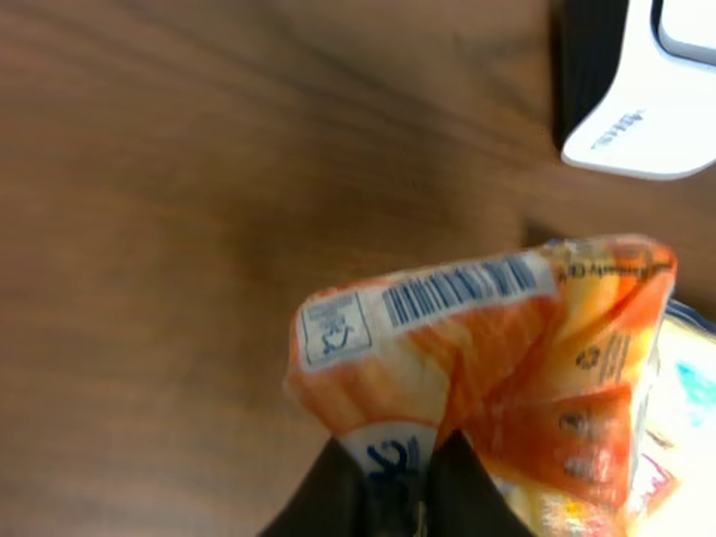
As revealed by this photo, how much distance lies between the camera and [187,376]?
192mm

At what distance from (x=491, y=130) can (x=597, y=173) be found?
0.214 feet

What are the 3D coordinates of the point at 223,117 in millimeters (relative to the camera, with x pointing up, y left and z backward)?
(67, 59, -217)

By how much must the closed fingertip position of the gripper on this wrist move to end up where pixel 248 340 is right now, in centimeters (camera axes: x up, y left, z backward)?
(0.5, 4.9, -10.4)

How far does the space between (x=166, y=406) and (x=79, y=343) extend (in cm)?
3.9

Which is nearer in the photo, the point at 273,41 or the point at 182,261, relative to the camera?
the point at 182,261

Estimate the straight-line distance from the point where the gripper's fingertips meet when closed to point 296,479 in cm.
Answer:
11.3

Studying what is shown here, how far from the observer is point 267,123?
0.221m

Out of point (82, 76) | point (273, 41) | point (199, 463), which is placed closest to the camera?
point (199, 463)

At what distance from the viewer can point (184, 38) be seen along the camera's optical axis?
22.1cm

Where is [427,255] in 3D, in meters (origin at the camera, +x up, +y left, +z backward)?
(0.006, -0.033, -0.224)

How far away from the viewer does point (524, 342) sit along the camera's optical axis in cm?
8.3

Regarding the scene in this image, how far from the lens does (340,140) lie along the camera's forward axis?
0.226 metres

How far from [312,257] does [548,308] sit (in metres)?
0.140

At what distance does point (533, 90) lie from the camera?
25.8 cm

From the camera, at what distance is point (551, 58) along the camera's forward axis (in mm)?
265

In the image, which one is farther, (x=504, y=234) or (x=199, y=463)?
(x=504, y=234)

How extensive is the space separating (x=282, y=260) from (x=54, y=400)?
9.7 centimetres

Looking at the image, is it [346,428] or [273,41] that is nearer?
[346,428]

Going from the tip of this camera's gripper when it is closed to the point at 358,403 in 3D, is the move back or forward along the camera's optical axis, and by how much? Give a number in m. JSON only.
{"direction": "back", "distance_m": 0.021}

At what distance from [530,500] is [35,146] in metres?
0.214

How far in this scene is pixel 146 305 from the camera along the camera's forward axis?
194mm

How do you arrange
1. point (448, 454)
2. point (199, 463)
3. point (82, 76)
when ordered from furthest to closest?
point (82, 76) → point (199, 463) → point (448, 454)

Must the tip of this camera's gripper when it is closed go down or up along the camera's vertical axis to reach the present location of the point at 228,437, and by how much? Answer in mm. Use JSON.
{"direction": "down", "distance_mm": 32}

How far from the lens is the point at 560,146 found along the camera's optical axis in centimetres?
24.3

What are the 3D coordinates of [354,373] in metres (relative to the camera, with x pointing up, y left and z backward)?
(-0.016, 0.000, -0.074)

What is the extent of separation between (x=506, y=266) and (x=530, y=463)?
0.040 m
